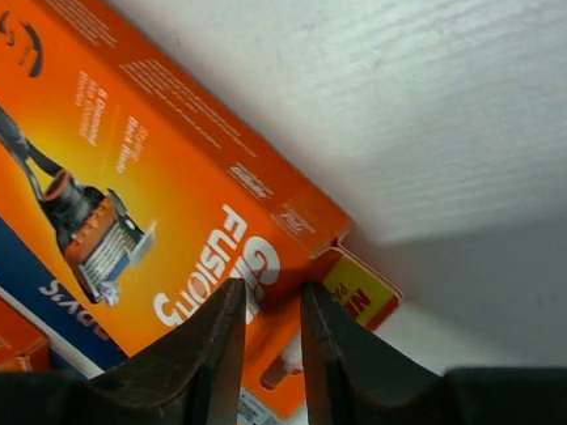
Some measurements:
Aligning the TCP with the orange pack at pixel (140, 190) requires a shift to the left.
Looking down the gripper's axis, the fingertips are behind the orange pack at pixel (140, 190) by 3.0 cm.
